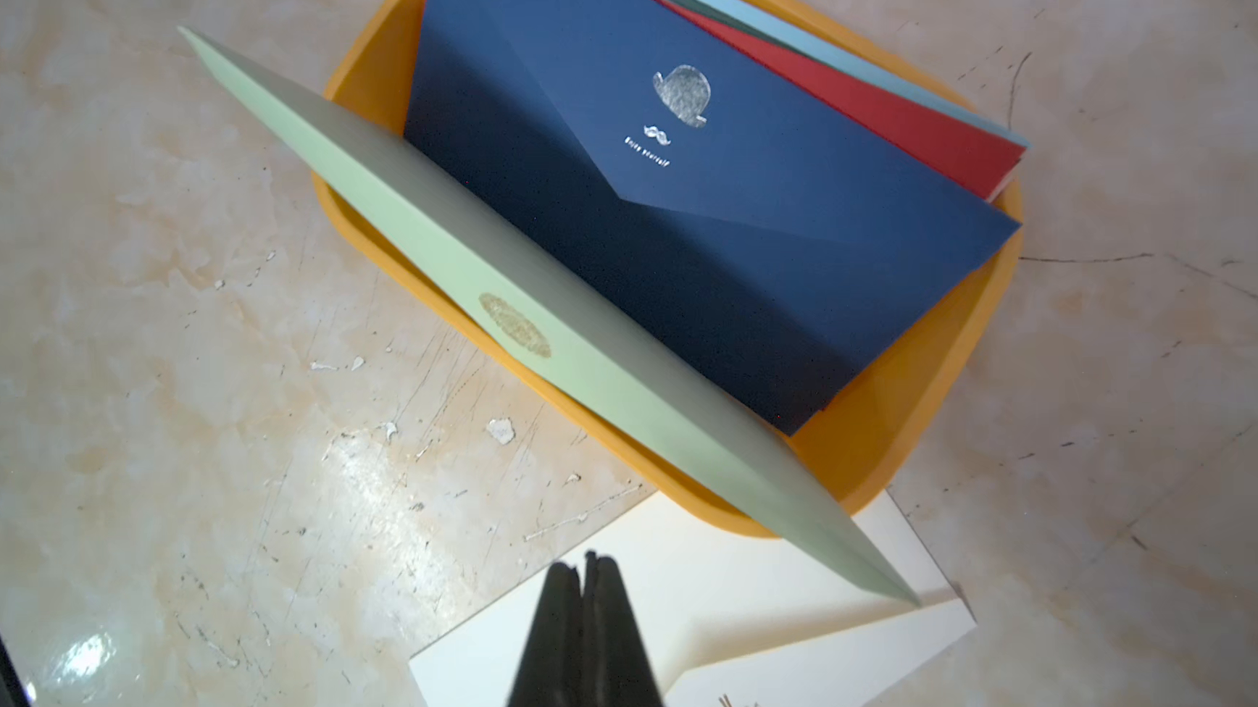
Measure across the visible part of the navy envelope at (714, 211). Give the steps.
Actual size ≈ 21.3 cm
Endpoints: (422, 31), (905, 329)
Apparent size = √((905 − 422)² + (329 − 31)²) = 568 px
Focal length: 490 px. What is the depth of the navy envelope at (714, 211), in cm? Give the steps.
Depth = focal length × actual size / apparent size = 490 × 21.3 / 568 = 18.4 cm
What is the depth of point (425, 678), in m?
0.222
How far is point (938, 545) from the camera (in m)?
0.210
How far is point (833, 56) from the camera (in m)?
0.167
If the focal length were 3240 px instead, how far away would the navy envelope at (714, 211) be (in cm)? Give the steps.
Depth = focal length × actual size / apparent size = 3240 × 21.3 / 568 = 121.5 cm
